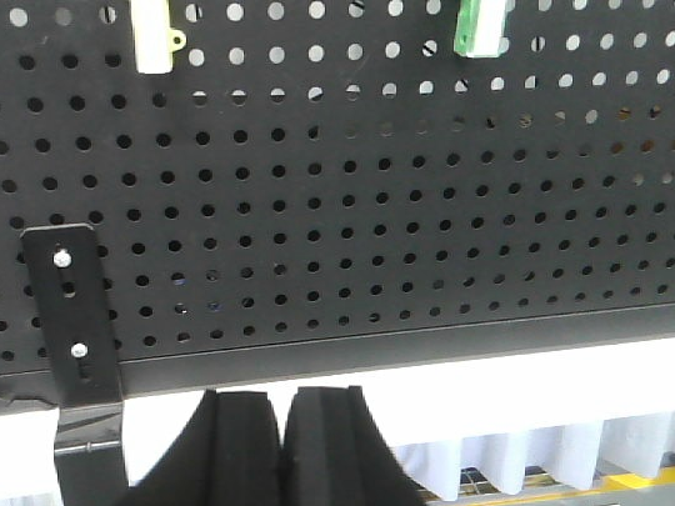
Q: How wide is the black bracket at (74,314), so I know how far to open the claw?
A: ~3 centimetres
